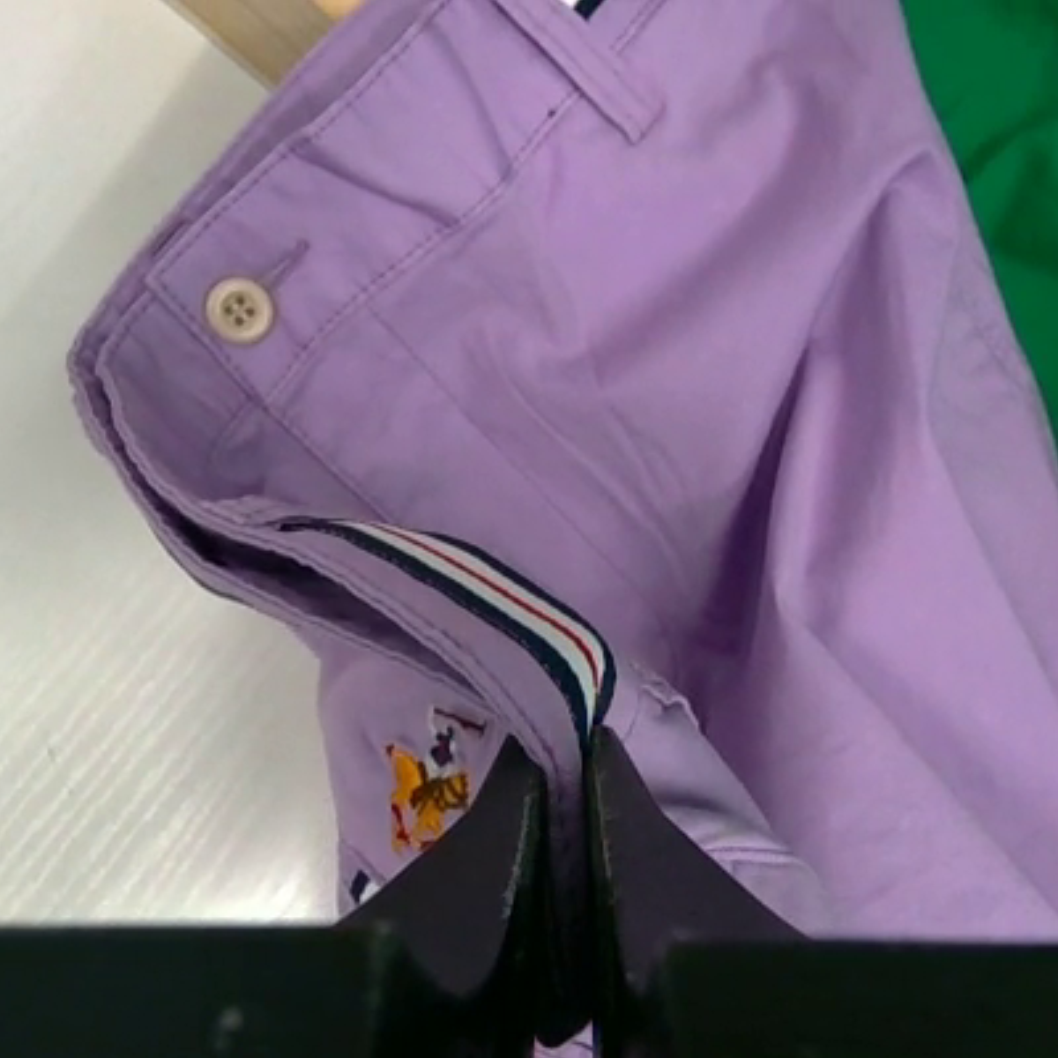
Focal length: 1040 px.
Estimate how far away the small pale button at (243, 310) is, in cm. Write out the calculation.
Actual size ≈ 1.5 cm
Endpoints: (207, 310), (273, 310)
Size in pixels = 273 - 207 = 66 px
Distance from the camera = focal length × actual size / size in pixels = 1040 × 1.5 / 66 = 23.6 cm
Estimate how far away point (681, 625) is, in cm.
28.3
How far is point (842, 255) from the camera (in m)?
0.236
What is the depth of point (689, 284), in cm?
24.3
